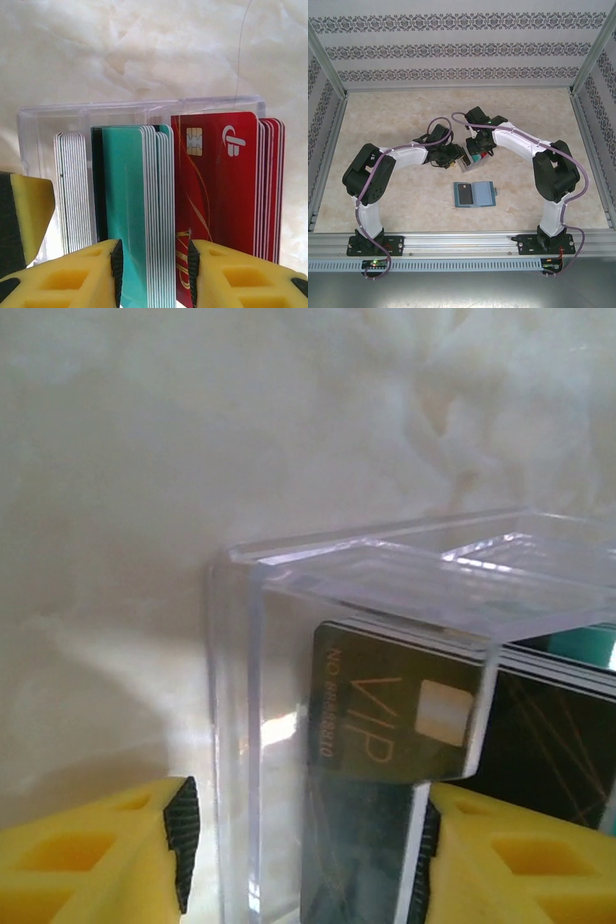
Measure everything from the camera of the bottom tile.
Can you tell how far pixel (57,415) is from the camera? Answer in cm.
Approximately 6.8 cm.
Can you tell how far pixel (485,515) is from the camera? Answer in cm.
Approximately 13.2 cm.
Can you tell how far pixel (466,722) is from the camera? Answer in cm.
Approximately 7.9 cm.
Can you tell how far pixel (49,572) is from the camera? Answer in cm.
Approximately 7.4 cm.
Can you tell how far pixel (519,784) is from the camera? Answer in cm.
Approximately 8.1 cm.
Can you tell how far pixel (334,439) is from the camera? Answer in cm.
Approximately 9.7 cm.
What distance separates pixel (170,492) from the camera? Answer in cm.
Around 8.1 cm.
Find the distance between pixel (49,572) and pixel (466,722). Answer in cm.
Close to 6.7 cm.
